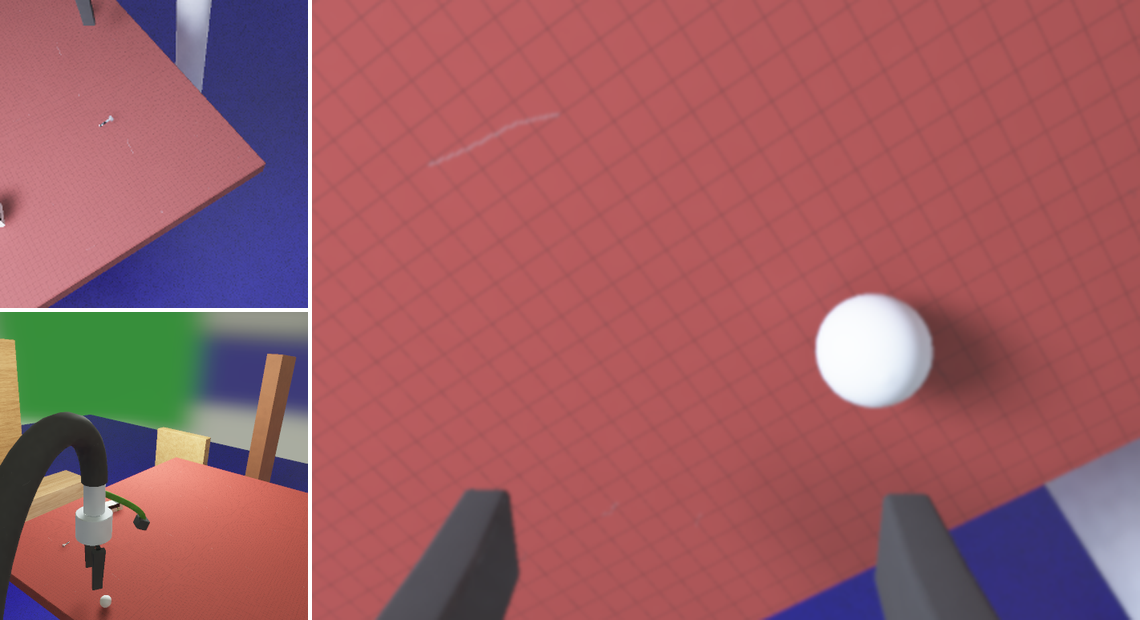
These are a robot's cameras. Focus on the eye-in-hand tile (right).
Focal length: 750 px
quick check: the point at x=543, y=375 or the ball seen at x=875, y=351 closer to cam?
The ball seen at x=875, y=351
Estimate the distance between the camera and the point at x=333, y=347. I need it in millimeters.
Roughly 190 mm
Are the camera and the point at x=883, y=424 separated by more than 500 mm?
No
For this image, determine the depth of the point at x=878, y=247. I need it in millimeters.
Roughly 181 mm
Next, the distance between the point at x=543, y=375 and the ball seen at x=875, y=351. I need it in millimeters.
Roughly 86 mm
i need the depth for the point at x=453, y=260
I need it in millimeters.
Roughly 181 mm
Report the depth value at the point at x=356, y=422. I need it in millimeters.
Roughly 200 mm
